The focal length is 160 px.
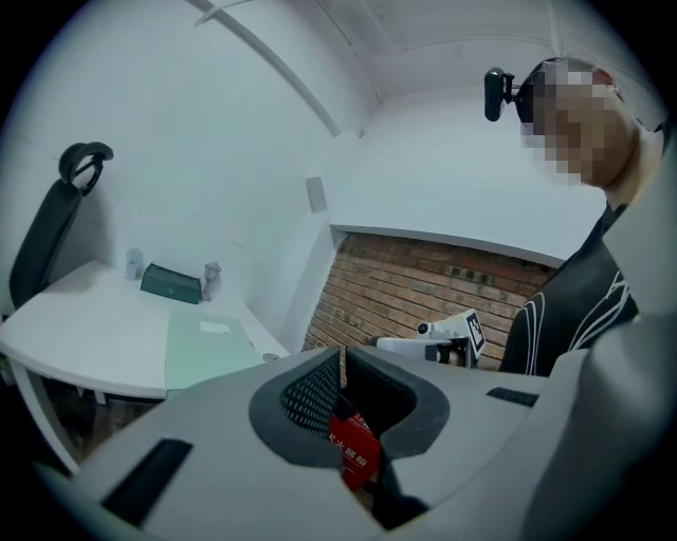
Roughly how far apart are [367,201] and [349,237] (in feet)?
0.93

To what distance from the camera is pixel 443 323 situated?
213mm

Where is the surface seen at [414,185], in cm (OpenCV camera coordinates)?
(39.1, -44.5, 73.7)

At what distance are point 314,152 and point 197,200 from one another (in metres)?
0.79

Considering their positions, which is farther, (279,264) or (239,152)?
(279,264)

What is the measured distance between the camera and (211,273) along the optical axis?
24.27 inches

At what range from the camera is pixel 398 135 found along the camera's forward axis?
917 mm

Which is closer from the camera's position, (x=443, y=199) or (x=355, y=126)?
(x=443, y=199)

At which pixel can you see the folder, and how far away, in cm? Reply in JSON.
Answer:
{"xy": [206, 349], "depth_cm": 31.0}

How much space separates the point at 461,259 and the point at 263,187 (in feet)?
3.54

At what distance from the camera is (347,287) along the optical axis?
3.145ft

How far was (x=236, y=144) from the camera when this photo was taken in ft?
1.92

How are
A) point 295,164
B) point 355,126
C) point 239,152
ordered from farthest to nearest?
point 355,126, point 295,164, point 239,152

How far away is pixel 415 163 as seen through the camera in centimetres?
77.0

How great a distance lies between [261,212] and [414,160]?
930 mm

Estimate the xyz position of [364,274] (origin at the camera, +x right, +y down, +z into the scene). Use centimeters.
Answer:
(14.6, 2.6, 92.7)

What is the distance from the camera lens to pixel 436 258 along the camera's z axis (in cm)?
72.4

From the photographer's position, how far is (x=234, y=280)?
762 millimetres
